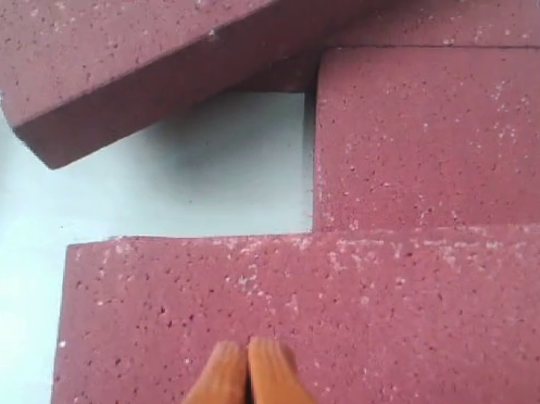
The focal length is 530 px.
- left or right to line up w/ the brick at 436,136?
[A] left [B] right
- [B]
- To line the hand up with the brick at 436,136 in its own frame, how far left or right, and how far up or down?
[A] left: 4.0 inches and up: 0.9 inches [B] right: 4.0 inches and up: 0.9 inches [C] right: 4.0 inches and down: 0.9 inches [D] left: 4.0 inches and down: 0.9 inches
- [B]
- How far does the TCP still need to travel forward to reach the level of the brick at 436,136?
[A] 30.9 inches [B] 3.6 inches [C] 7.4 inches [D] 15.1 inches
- [C]
